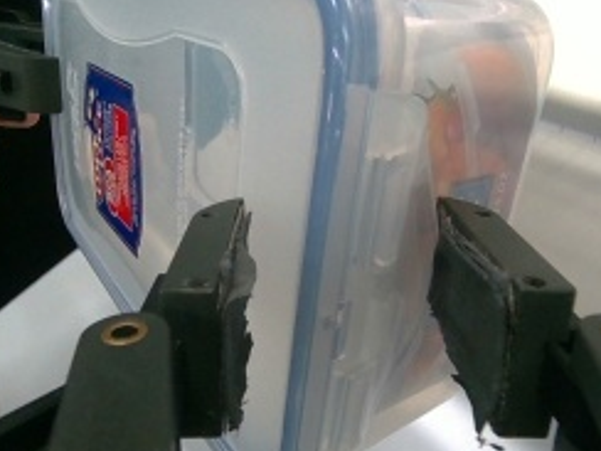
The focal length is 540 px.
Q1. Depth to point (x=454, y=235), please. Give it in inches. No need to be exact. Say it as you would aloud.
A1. four inches

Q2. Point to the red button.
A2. not visible

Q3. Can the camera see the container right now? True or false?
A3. true

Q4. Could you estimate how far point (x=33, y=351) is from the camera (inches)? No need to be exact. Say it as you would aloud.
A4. nineteen inches

